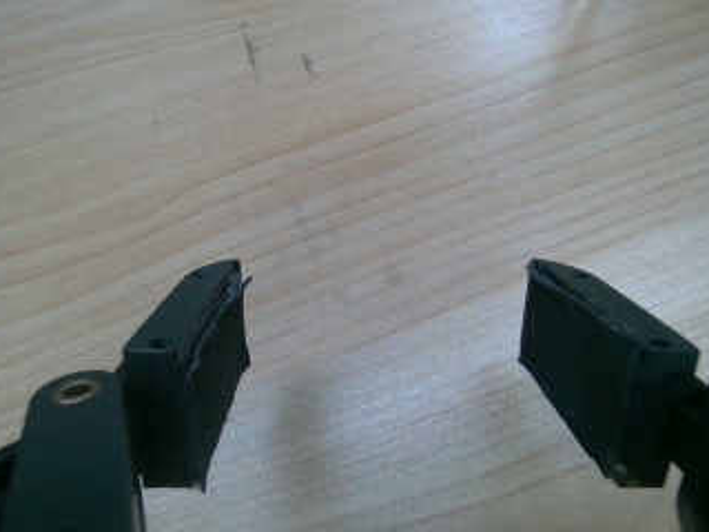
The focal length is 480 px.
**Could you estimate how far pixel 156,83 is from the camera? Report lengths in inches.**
Maybe 7.7 in.

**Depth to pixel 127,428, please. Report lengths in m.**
Approximately 0.059 m.

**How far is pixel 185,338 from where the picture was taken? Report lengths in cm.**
Looks like 7.0 cm.

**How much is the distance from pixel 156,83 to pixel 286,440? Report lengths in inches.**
roughly 6.1 in

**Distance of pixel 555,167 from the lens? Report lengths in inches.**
Looks like 6.2 in.

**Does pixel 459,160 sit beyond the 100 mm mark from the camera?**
Yes

